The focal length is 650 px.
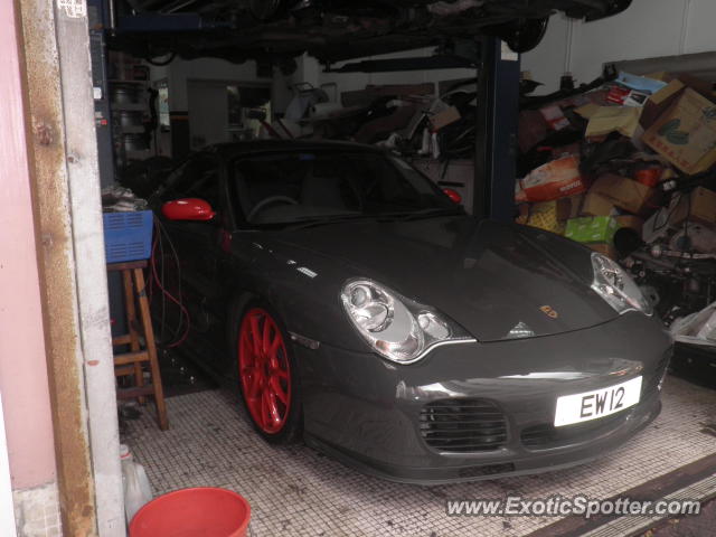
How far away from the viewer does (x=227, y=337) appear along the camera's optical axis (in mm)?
2842

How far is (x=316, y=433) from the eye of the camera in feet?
7.36

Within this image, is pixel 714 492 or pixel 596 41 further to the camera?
pixel 596 41

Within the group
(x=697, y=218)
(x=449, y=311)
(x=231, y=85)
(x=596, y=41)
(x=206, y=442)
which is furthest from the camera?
(x=231, y=85)

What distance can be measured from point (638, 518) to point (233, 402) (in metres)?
1.79

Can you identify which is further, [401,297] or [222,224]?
[222,224]

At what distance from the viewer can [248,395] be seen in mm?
2746

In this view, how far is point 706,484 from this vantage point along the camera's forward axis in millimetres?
2340

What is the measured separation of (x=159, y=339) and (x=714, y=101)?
4.06 metres

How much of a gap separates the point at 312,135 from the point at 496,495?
6.55 metres

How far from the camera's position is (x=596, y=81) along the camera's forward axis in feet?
18.5

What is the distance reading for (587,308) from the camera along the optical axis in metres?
2.35

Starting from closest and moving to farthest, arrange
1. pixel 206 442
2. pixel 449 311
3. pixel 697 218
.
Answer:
pixel 449 311, pixel 206 442, pixel 697 218

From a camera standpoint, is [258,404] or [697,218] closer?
[258,404]

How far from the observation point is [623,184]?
4.69 m

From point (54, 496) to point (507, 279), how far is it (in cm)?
162

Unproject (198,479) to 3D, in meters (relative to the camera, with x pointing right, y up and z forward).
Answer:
(-0.59, -0.78, 2.41)

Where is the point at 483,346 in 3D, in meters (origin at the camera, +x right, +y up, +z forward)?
(0.40, -0.25, 2.07)

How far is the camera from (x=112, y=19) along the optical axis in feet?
10.3

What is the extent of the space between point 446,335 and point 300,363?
1.72 feet

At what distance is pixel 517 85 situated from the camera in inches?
179

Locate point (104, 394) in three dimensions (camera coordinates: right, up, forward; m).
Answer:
(-0.64, -0.32, 1.65)

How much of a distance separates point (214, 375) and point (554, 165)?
127 inches
